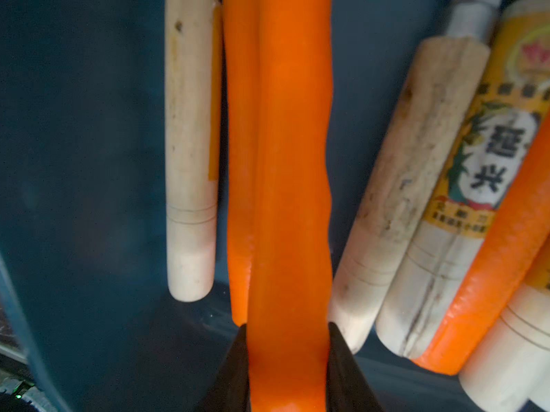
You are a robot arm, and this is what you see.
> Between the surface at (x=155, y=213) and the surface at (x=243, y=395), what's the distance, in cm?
approximately 8.6 centimeters
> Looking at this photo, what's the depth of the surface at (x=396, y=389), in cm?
approximately 13.1 centimeters
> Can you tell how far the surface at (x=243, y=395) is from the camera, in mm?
approximately 76 millimeters
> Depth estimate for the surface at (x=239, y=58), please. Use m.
approximately 0.087 meters
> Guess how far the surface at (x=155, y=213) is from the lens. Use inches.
approximately 4.8 inches
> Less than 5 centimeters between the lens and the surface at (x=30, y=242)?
nope
